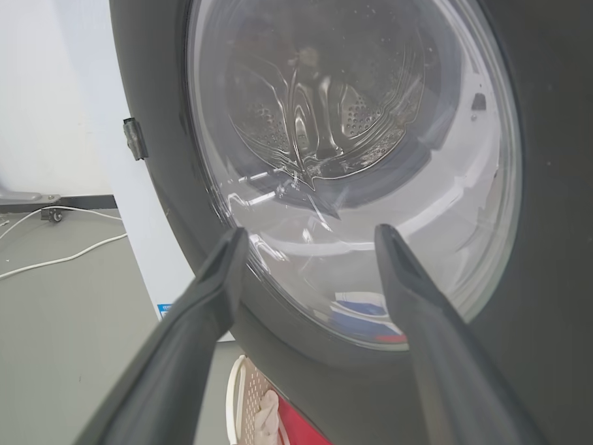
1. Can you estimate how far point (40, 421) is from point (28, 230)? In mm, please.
706
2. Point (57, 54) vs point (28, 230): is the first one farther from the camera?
Nope
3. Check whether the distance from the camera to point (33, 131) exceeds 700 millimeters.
Yep
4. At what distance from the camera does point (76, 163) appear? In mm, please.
1038
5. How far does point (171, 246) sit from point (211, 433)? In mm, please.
308
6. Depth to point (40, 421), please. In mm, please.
569
